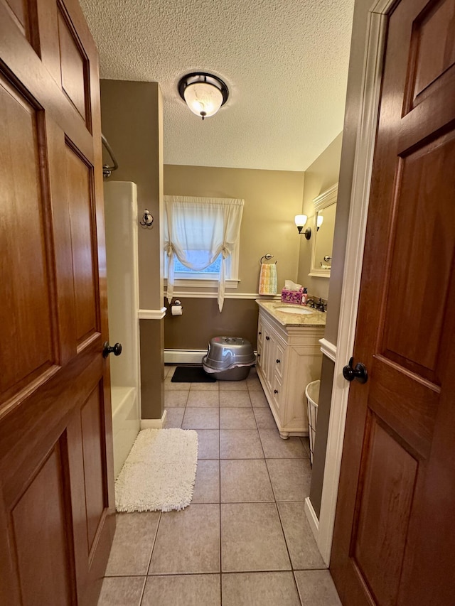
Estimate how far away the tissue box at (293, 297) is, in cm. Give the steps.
Edge pixels: (281, 296), (303, 296)
Actual size ≈ 25.5 cm
Size in the image = 303 - 281 = 22 px
Focal length ≈ 240 px
Depth = focal length × actual size / size in the image = 240 × 25.5 / 22 = 278.2 cm
